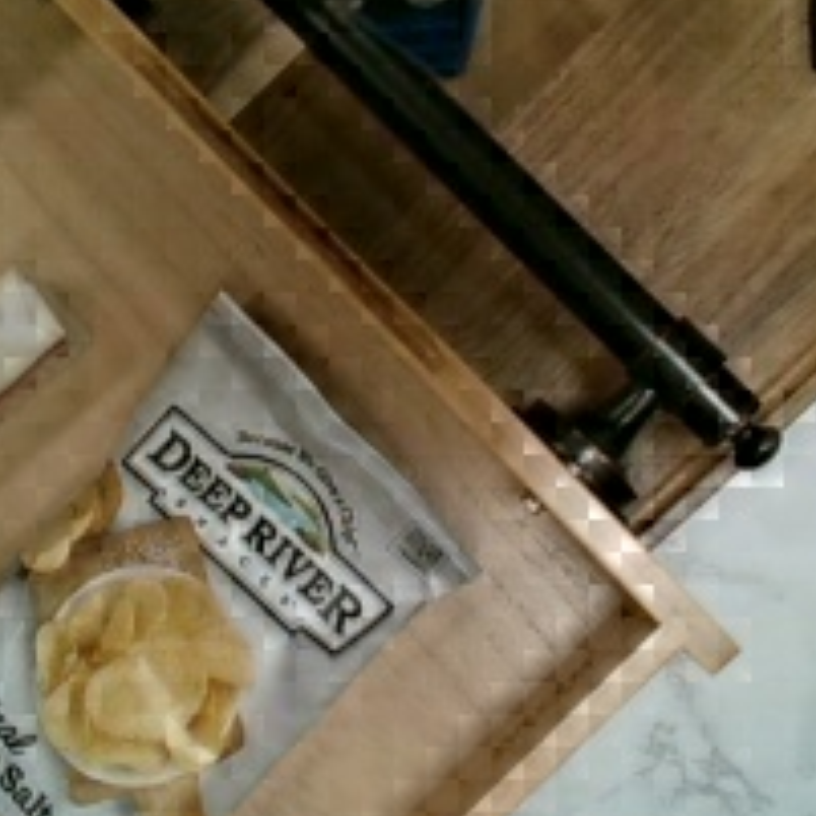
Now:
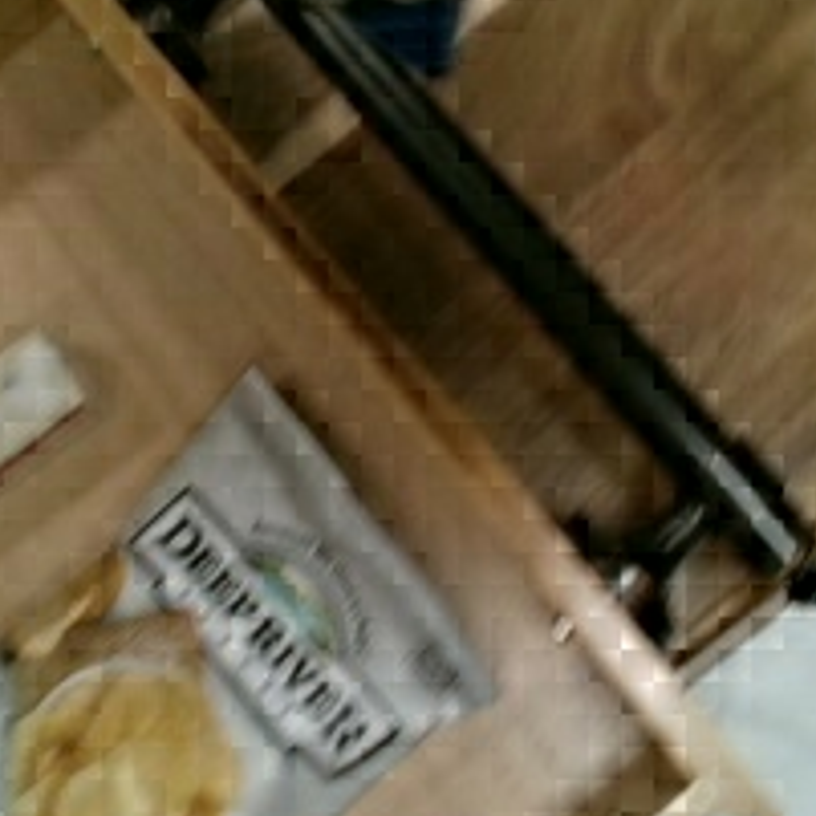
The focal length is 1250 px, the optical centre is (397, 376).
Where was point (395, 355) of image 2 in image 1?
[361, 273]
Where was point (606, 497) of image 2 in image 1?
[566, 385]
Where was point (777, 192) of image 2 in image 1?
[707, 83]
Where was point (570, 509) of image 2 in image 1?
[531, 397]
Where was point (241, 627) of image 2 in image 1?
[237, 528]
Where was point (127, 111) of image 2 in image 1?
[78, 51]
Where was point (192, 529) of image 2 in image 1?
[181, 444]
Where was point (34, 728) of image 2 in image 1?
[54, 634]
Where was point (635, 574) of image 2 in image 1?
[593, 454]
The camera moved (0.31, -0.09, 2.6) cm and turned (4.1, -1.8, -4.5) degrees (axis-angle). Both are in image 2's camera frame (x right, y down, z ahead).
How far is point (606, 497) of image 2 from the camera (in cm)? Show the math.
Match in image 1: (566, 385)
Lens distortion: small
Without the rotation = (566, 385) rotated by (-4.1, 1.8, 4.5) degrees = (602, 490)
Parallax in y = 490 - 497 = -7 px, too small to triangulate
Estimated depth ~ 42.9 cm
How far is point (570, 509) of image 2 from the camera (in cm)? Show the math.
Match in image 1: (531, 397)
Lens distortion: small
Without the rotation = (531, 397) rotated by (-4.1, 1.8, 4.5) degrees = (566, 499)
Parallax in y = 499 - 509 = -10 px
Pixels from centre = 499 - 376 = 123 px
Depth = (focal length * move down - pixels from centre * move ahead) / parallax = (1250 * (-0.09) - 123 * 2.6) / (-10) = (-112.5 - 319.8) / (-10) = -432.3 / (-10) = 43.2 cm
